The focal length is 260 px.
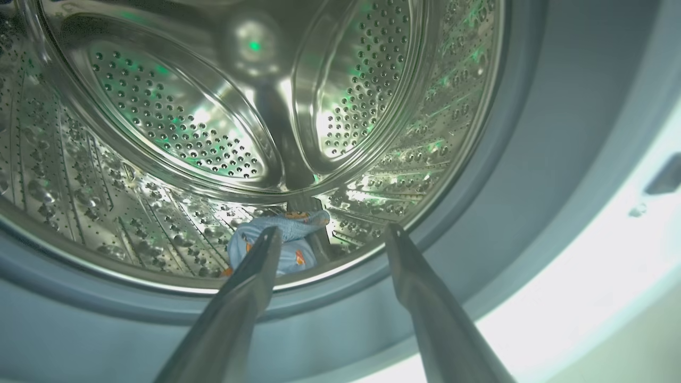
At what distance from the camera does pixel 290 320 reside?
0.602 feet

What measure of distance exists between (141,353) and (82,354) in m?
0.03

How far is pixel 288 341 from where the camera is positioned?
17.2 cm

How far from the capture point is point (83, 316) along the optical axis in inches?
6.23

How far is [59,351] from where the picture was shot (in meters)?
0.13

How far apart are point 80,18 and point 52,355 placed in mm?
321

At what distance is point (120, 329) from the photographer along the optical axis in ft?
0.54

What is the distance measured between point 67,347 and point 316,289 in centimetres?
14.9

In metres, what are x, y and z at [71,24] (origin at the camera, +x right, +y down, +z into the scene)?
(-0.282, -0.171, 0.258)

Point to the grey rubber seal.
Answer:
(511,176)

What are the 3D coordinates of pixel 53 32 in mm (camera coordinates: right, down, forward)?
(-299, -162, 254)

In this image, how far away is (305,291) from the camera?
0.20 metres

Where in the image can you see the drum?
(159, 133)

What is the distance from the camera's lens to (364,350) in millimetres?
156

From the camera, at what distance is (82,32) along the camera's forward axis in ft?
0.88
